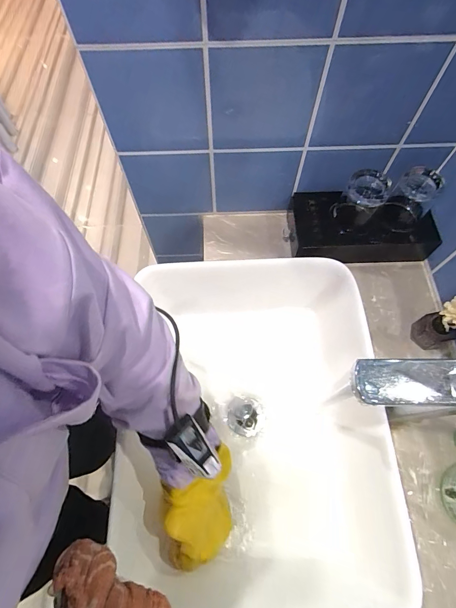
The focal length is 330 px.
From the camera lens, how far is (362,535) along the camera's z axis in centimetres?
42.5

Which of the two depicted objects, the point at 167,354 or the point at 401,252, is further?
the point at 401,252

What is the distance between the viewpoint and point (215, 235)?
2.085ft

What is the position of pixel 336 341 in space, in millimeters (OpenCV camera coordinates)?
(186, 63, 562)

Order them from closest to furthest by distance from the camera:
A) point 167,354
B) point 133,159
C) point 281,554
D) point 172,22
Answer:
point 167,354 → point 172,22 → point 281,554 → point 133,159

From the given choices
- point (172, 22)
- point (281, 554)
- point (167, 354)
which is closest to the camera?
point (167, 354)

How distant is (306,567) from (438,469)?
0.229m

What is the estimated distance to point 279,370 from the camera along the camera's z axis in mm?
579

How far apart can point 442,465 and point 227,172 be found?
24.52 inches

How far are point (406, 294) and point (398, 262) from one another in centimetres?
6.6

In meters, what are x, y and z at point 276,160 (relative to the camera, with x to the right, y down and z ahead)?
(0.092, -0.272, 0.611)

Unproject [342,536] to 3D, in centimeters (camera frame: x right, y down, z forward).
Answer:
(15.0, 30.6, 43.5)

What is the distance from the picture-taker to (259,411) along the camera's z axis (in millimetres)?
543

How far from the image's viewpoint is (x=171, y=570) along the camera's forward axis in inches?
17.31

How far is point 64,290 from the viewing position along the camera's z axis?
0.204 metres

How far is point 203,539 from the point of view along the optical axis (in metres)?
0.392

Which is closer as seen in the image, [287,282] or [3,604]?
[3,604]

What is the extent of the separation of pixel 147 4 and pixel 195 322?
1.429 feet

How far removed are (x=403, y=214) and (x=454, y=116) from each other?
15.7 centimetres

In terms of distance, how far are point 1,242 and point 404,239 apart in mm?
568

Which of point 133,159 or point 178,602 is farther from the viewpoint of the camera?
point 133,159

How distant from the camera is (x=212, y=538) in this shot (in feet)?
1.304

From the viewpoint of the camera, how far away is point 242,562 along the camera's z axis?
446mm
